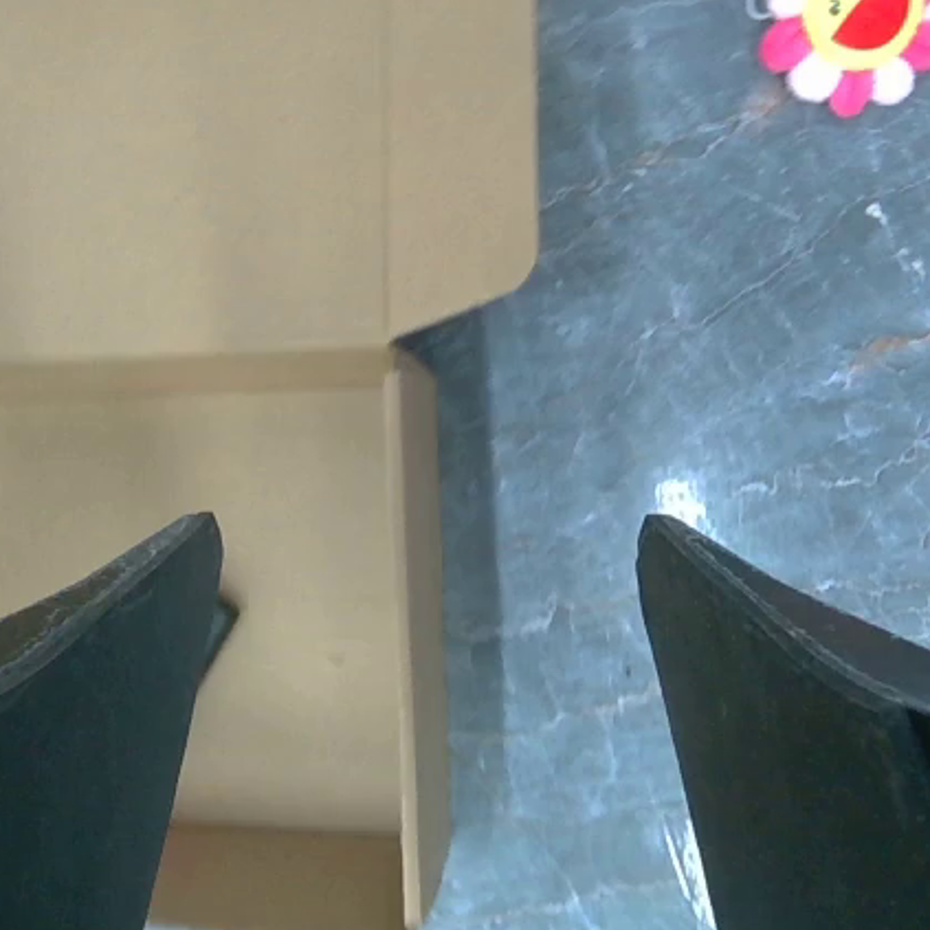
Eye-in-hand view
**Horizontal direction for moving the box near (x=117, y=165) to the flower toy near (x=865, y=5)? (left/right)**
right

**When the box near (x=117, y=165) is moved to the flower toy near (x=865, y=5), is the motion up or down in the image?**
up

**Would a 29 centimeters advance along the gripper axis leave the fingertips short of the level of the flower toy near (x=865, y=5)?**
No.

